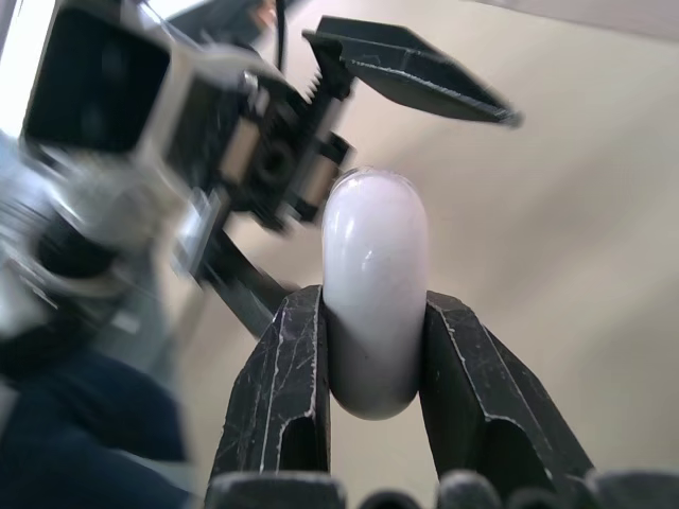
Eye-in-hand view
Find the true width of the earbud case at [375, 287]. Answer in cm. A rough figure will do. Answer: 2 cm.
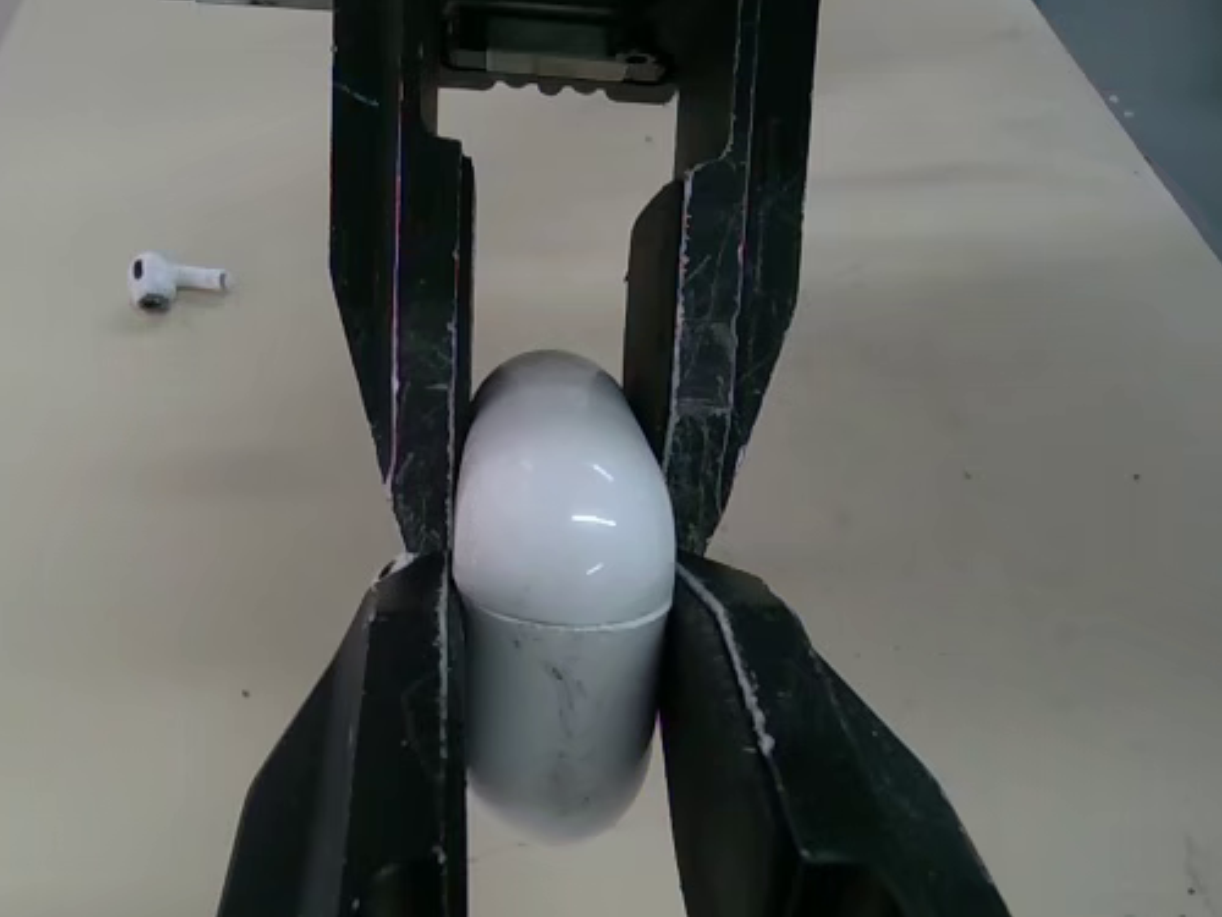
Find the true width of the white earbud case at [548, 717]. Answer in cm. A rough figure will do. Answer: 2 cm.
